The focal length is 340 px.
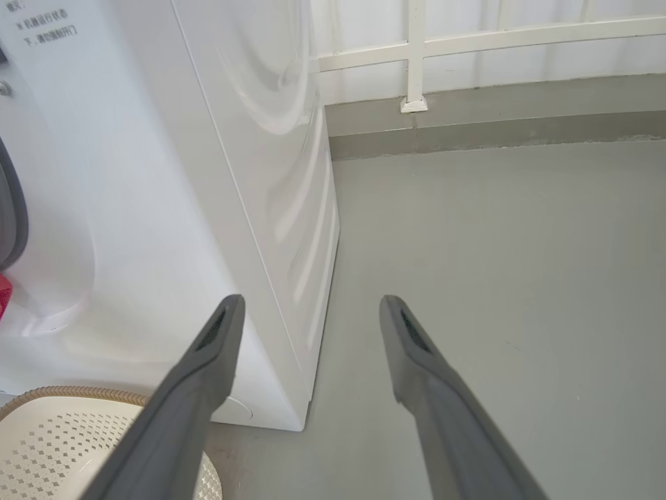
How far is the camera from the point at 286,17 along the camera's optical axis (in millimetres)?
396

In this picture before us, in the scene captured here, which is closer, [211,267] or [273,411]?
[211,267]

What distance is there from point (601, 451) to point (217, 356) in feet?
1.736

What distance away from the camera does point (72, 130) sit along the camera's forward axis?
17.3cm

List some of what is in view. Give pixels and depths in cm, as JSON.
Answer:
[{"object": "basket", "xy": [66, 445], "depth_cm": 42.3}, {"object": "low kerb", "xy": [481, 118], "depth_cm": 98.9}]

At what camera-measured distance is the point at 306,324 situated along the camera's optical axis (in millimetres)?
442

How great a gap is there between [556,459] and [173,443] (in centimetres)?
50.8

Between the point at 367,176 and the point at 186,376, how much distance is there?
0.945 metres

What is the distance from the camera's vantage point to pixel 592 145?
95.5cm

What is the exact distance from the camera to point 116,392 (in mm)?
371

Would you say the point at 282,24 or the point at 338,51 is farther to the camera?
the point at 338,51

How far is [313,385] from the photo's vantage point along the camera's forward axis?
1.554 ft

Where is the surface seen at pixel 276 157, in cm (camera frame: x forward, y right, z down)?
(34.1, -5.7, -9.1)

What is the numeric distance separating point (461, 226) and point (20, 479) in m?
0.861

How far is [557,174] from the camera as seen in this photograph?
87.1cm

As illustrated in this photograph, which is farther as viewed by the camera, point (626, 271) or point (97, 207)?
point (626, 271)

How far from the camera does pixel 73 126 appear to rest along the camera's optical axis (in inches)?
6.76

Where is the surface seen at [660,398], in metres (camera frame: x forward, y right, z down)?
(0.448, 0.427, 0.193)
